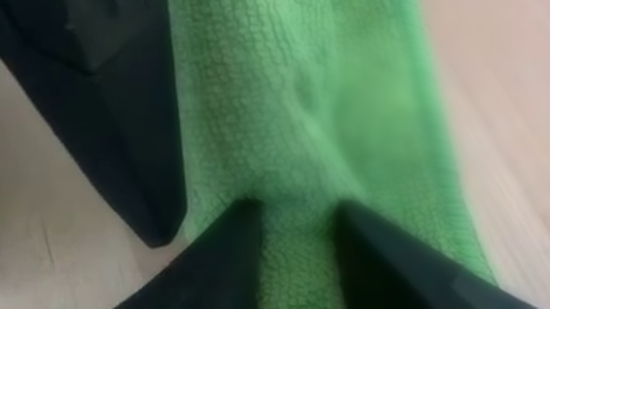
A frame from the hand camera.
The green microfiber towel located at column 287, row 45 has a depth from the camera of 12 cm.
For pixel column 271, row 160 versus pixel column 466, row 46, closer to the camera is pixel column 271, row 160.
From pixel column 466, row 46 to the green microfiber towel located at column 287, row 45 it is 5 cm.
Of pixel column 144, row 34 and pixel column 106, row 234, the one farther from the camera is pixel column 106, row 234.
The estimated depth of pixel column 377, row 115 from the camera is 13 cm.
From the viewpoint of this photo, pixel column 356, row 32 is 13 cm away.
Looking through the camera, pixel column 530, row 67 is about 13 cm away.
